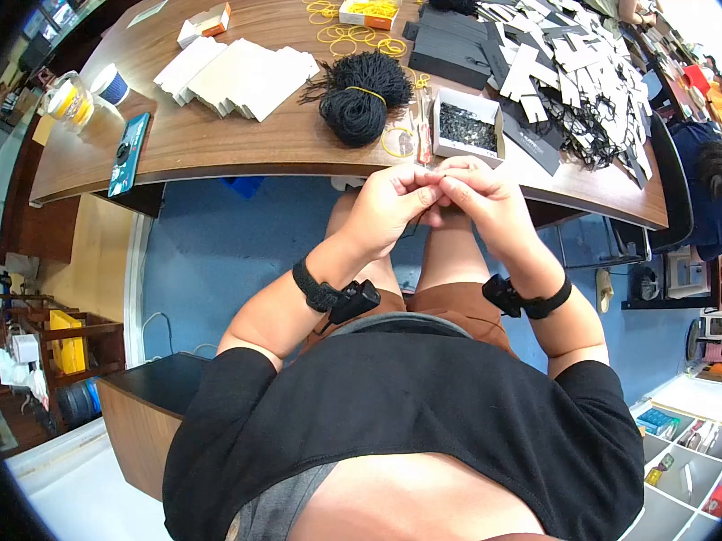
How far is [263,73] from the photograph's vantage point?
0.32 m

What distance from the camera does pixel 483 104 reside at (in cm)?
34.1

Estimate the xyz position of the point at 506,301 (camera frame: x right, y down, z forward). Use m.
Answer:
(0.186, 0.042, 0.323)

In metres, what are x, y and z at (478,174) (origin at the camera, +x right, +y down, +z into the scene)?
(0.112, -0.093, 0.240)

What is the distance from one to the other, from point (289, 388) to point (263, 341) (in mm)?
112

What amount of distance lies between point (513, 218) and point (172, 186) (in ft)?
4.42

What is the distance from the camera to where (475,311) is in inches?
19.51

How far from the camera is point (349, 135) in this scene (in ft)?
1.01

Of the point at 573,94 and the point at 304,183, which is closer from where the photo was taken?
the point at 573,94

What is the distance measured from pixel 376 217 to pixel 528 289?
184mm

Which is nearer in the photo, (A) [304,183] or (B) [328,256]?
(B) [328,256]

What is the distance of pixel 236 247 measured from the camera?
1.11m

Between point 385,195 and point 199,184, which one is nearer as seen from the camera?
point 385,195

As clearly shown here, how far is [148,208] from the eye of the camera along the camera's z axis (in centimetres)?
102.0

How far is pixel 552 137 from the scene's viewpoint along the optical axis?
0.34m

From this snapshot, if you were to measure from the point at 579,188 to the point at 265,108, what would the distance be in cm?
51.3

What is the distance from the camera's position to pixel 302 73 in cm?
33.4

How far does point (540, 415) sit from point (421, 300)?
0.37m

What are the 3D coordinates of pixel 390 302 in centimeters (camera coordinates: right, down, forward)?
(5.5, 6.0, 52.3)

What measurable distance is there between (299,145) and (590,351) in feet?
1.56

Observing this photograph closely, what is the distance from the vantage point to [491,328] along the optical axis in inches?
19.00
